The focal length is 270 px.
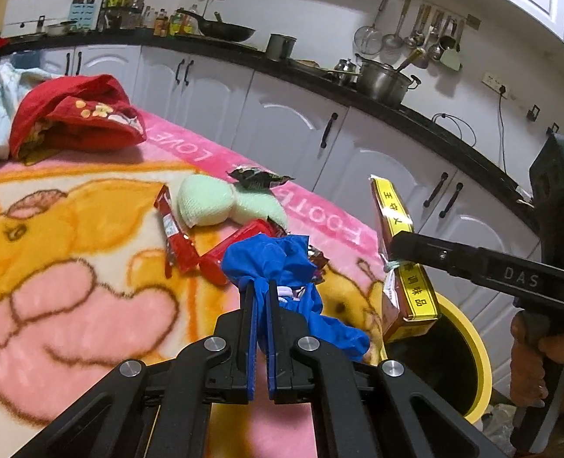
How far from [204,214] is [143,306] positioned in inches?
4.71

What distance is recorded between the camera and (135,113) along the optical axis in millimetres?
344

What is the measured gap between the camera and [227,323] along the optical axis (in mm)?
93

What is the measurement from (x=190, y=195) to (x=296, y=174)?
0.72 meters

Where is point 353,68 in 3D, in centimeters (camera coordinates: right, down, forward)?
(35.2, -74.6, 106.4)

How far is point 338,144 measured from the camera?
0.84 m

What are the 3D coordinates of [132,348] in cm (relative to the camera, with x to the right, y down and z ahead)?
(-10.5, 8.7, 15.6)

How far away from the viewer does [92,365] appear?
0.433 ft

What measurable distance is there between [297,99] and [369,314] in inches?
31.10

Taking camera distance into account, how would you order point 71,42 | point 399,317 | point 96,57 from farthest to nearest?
point 96,57, point 71,42, point 399,317

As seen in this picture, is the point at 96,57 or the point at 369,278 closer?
the point at 369,278

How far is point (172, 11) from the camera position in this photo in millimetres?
1420

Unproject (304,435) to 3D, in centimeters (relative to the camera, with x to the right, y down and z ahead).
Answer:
(2.0, 14.6, 14.9)

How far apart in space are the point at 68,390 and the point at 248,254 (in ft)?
0.51

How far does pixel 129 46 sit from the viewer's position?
3.407ft

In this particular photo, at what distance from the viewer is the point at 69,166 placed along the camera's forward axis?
0.28 metres

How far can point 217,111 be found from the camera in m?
1.04

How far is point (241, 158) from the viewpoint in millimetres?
478

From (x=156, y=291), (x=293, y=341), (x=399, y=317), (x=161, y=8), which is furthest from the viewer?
(x=161, y=8)

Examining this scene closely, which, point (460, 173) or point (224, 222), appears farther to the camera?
point (460, 173)

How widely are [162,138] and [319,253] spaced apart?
36.1cm

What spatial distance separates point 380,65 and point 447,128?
41.7cm

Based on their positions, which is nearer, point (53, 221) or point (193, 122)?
point (53, 221)
